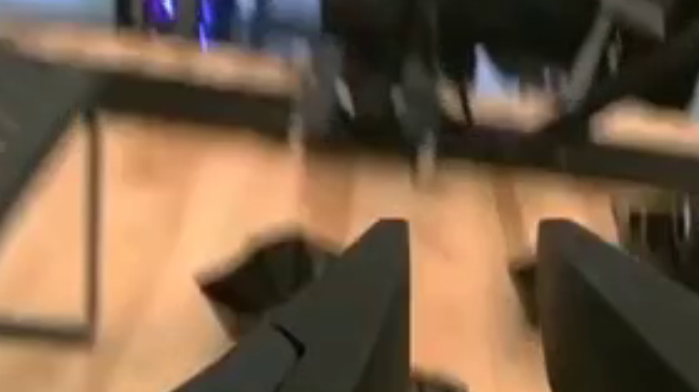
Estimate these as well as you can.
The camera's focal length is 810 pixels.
between pixel 283,86 and pixel 258,353 which is further from camera
Return JSON.
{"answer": "pixel 283,86"}
depth from camera for pixel 51,308
Give it in centimetres. Return JSON.
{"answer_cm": 46.4}
Which is the more distant of pixel 513,186 and pixel 53,13? Return JSON.
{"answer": "pixel 53,13"}
